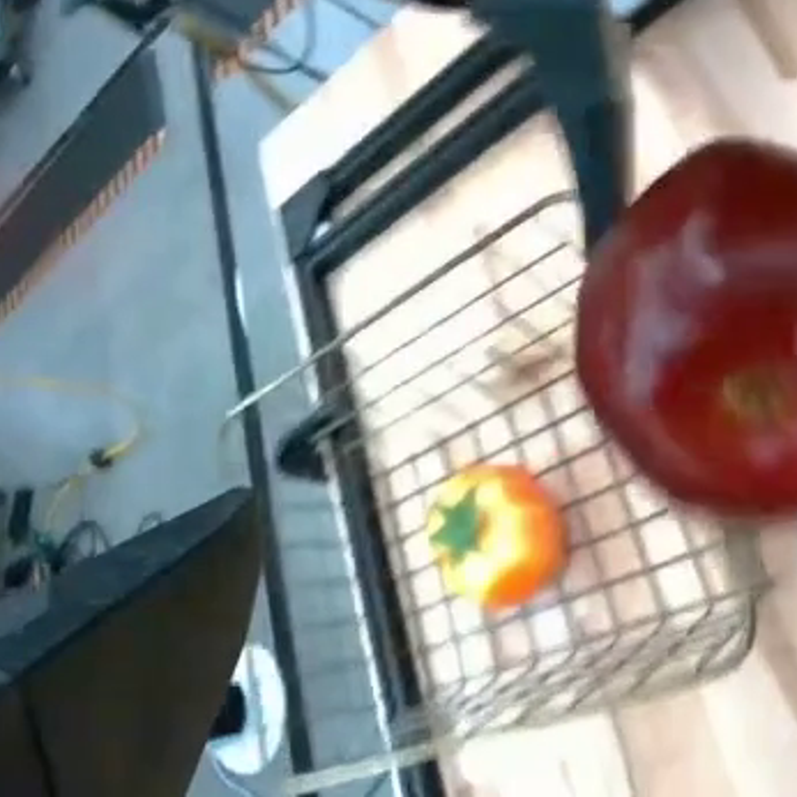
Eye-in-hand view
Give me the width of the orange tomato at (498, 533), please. 0.072 meters
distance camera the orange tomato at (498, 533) 0.403 meters
